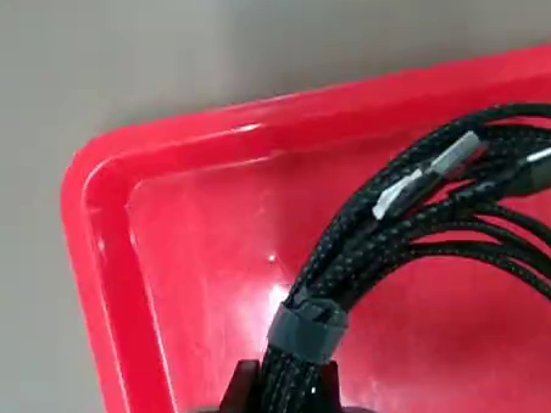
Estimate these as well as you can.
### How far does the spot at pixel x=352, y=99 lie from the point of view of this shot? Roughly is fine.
approx. 23cm

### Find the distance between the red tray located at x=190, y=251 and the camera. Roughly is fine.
approx. 26cm

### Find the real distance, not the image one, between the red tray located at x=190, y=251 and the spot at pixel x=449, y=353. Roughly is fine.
approx. 15cm

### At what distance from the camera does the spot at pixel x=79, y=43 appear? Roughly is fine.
approx. 27cm

